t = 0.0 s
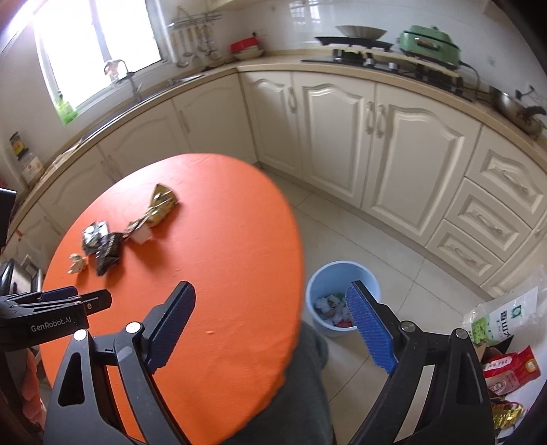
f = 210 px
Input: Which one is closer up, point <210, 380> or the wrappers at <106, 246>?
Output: point <210, 380>
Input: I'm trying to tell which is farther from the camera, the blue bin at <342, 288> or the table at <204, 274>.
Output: blue bin
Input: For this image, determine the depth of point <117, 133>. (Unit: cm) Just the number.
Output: 70
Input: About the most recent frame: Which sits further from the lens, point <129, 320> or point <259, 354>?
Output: point <129, 320>
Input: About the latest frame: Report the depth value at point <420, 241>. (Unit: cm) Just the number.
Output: 80
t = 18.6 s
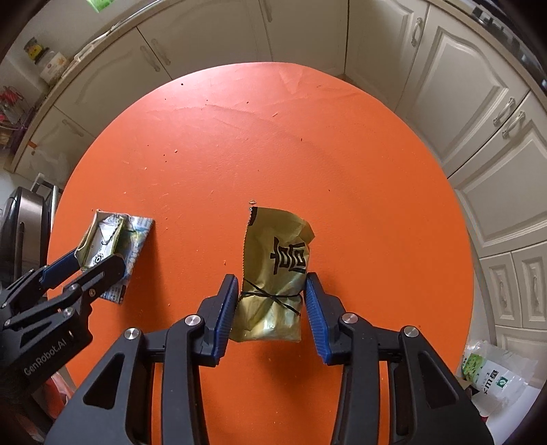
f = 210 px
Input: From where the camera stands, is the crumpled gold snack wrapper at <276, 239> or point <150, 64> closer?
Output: crumpled gold snack wrapper at <276, 239>
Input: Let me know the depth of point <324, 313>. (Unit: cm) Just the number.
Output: 8
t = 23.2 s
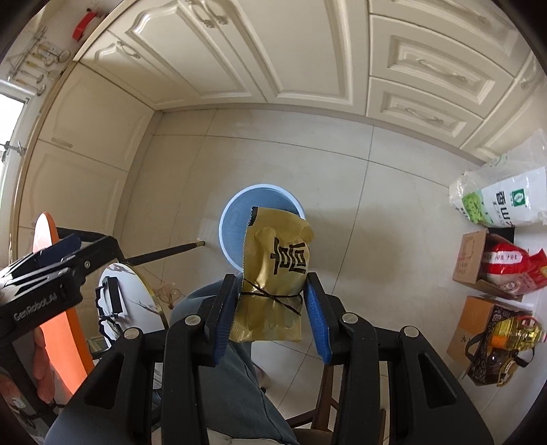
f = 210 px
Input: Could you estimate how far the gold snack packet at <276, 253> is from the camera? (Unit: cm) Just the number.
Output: 11
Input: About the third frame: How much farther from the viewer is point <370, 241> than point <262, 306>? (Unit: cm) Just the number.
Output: 57
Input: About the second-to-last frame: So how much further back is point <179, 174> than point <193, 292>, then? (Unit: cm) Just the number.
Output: 3
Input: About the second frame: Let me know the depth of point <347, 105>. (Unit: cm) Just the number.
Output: 17
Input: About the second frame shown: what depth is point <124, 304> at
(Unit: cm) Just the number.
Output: 17
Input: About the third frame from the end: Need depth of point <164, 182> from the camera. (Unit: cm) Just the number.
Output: 36
